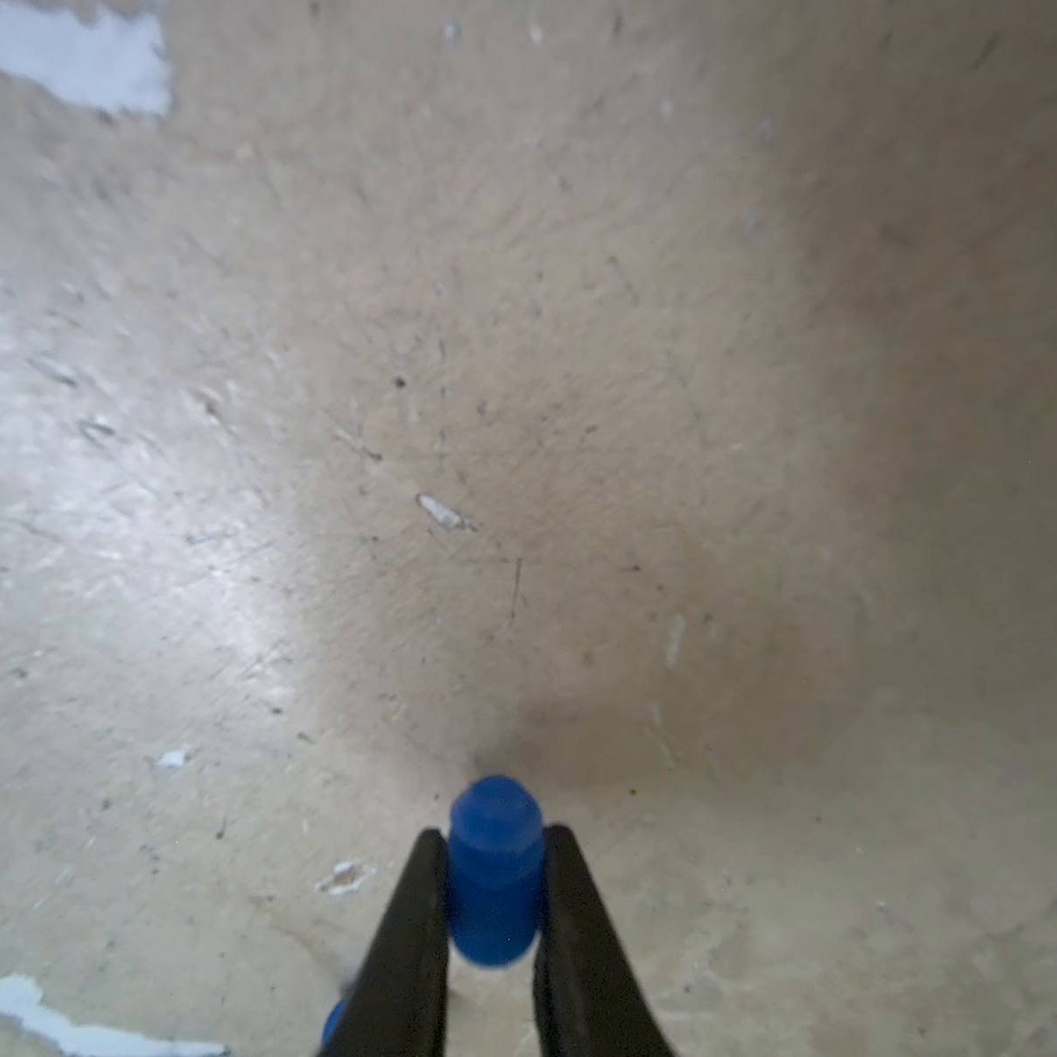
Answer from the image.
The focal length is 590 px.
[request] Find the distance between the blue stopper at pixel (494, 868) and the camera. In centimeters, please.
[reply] 8.2cm, roughly.
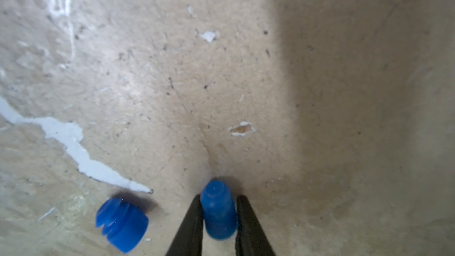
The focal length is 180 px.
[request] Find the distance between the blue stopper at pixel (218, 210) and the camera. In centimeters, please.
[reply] 8.1cm, roughly.
